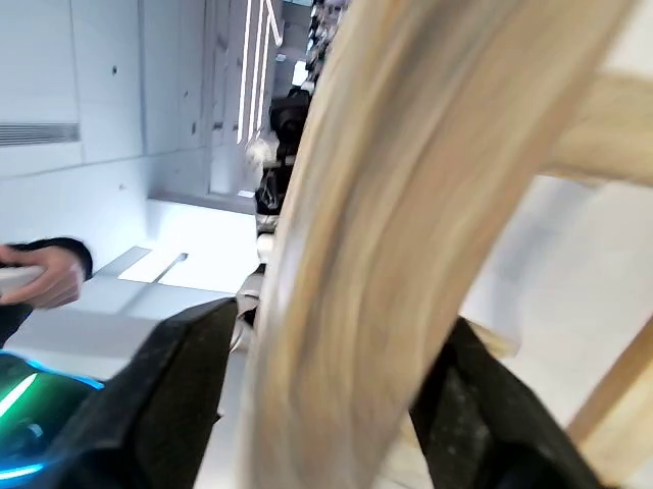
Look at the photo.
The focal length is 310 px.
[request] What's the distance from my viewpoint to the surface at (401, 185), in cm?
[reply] It's roughly 6.1 centimetres from the lens.
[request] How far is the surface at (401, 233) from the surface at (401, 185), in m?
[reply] 0.009 metres
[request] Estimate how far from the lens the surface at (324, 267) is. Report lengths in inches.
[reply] Estimated at 2.6 inches.
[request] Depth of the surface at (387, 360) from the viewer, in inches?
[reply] About 2.6 inches from the camera.
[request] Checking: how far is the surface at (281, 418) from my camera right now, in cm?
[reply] Roughly 7.1 centimetres.
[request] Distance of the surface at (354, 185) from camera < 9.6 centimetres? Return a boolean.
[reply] True
